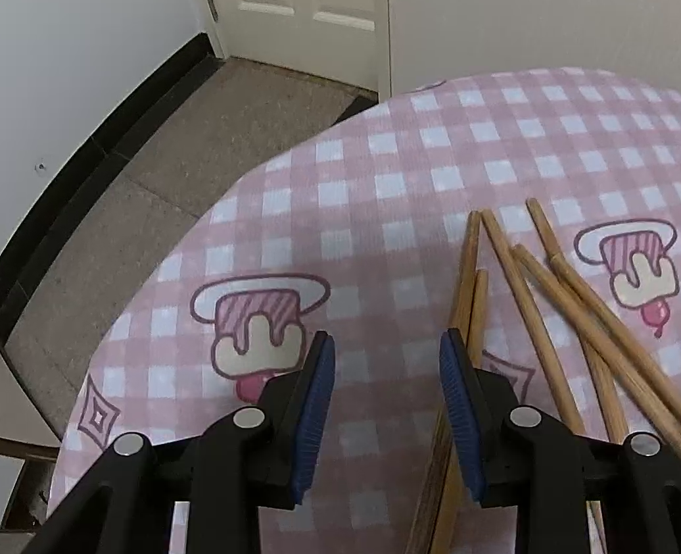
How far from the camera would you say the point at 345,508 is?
11.6 cm

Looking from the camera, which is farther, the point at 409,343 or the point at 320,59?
the point at 320,59

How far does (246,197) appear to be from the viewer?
172mm

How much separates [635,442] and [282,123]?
124.1 cm

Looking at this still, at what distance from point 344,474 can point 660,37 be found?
0.399 m

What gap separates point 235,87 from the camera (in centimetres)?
129.0

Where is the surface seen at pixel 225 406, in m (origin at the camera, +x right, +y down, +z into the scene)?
(-0.041, 0.046, 0.135)

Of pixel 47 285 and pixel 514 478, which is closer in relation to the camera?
pixel 514 478

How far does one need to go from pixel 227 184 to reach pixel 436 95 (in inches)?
39.07

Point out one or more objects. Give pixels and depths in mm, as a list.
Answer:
- pink checked tablecloth (385, 203): 161 mm
- white counter (582, 6): 252 mm

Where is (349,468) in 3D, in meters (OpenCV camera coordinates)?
(0.001, 0.062, 0.121)

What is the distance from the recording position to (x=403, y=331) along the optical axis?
13.8 centimetres

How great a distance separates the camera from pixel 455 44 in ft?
1.219

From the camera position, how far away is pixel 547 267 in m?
0.140

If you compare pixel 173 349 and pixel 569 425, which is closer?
pixel 569 425

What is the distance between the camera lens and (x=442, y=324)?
137mm

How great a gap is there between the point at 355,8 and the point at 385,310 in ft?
3.538

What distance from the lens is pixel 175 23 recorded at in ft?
3.860
